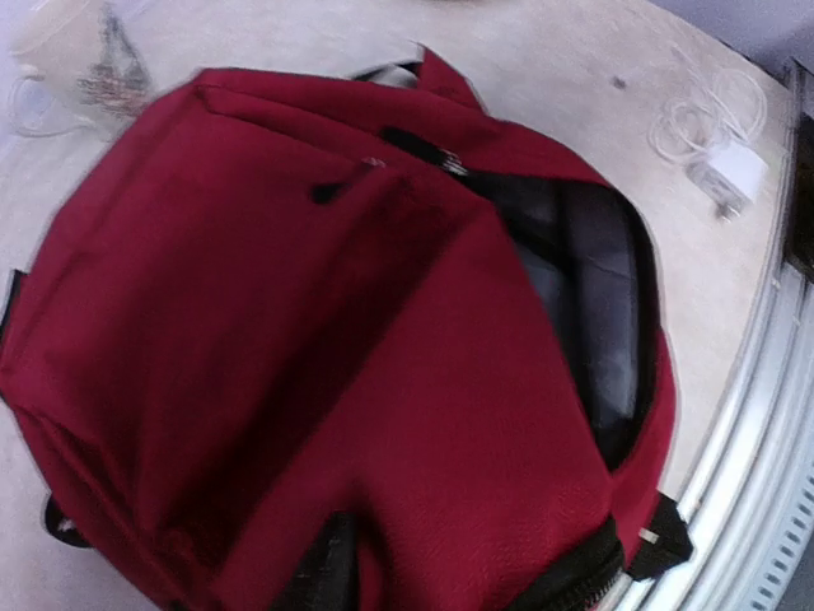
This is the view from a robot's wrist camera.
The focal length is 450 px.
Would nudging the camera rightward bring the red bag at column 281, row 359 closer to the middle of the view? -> no
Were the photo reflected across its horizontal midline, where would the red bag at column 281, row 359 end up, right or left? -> left
